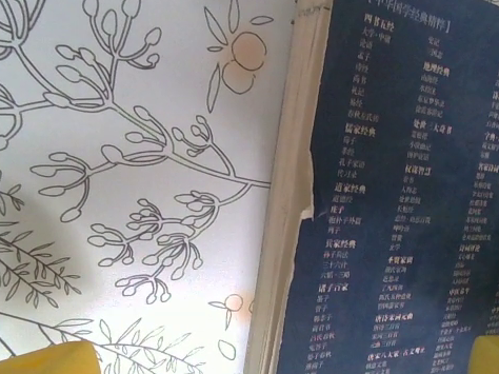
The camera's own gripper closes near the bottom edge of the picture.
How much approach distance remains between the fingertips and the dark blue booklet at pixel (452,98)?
65 millimetres.
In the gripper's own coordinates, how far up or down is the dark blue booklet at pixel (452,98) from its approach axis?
Up by 46 millimetres.
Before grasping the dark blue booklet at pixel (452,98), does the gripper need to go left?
No.
